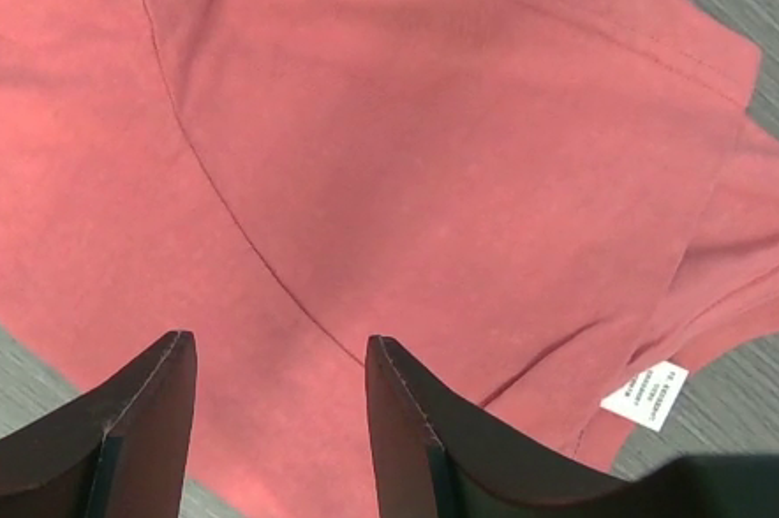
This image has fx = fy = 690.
Input: Consider the small white label. Is the cloth located at <335, 113> to its right or its left in the image?
Output: Left.
Input: Which direction in the image, down or up, should the cloth located at <335, 113> be moved toward the small white label?
Output: Down.
